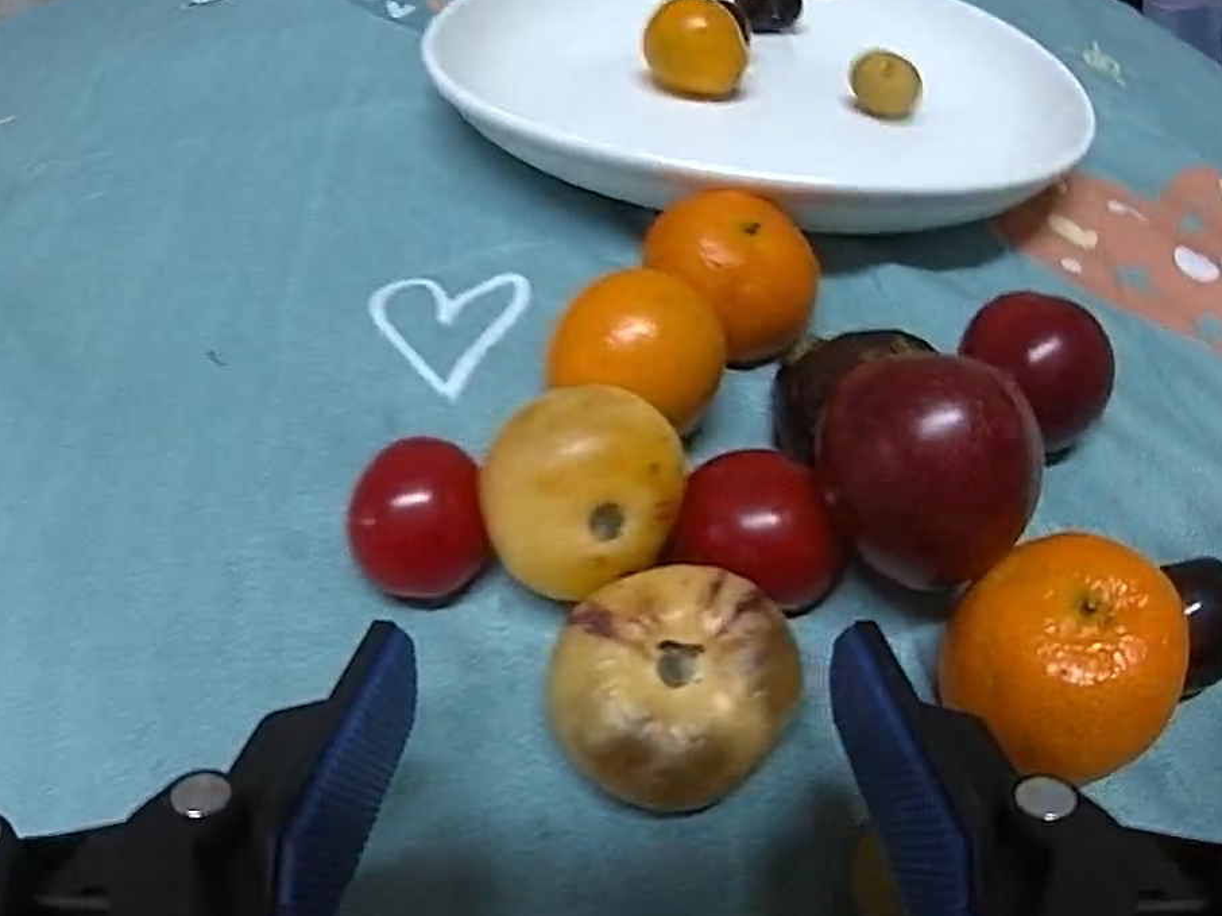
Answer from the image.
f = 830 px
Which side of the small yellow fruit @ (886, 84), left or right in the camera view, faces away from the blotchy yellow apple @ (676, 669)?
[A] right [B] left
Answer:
A
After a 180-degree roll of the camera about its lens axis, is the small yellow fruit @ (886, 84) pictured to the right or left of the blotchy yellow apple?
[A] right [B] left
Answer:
B
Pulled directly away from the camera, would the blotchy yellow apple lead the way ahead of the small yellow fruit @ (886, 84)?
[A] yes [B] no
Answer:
B
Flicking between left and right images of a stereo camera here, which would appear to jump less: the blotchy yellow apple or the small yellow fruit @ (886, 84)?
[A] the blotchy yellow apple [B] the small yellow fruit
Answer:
B
